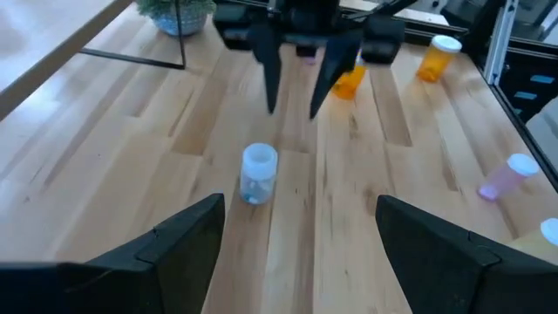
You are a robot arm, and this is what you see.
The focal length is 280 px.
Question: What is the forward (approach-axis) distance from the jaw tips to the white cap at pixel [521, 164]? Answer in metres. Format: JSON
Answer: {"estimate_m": 0.188}

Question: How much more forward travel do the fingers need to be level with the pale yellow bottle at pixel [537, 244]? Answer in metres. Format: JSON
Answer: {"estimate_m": 0.126}

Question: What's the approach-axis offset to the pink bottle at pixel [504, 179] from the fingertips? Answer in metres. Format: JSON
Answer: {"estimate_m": 0.198}

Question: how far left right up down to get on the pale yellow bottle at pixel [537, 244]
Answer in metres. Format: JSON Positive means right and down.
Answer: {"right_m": 0.232, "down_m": 0.110}

